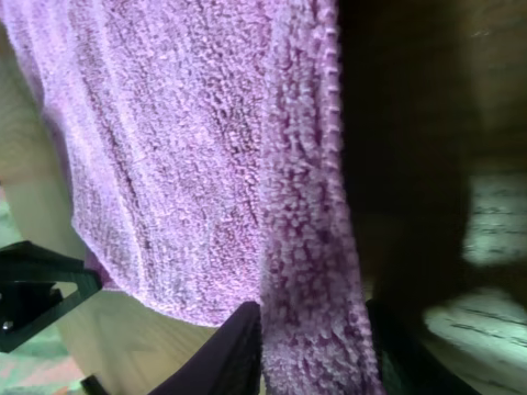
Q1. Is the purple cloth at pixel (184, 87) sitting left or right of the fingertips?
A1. left

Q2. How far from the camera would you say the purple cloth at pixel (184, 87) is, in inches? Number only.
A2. 4.7

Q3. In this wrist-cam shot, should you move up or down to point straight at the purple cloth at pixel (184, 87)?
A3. up

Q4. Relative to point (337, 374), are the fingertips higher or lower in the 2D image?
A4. higher

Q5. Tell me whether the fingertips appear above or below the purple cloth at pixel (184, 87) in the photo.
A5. below

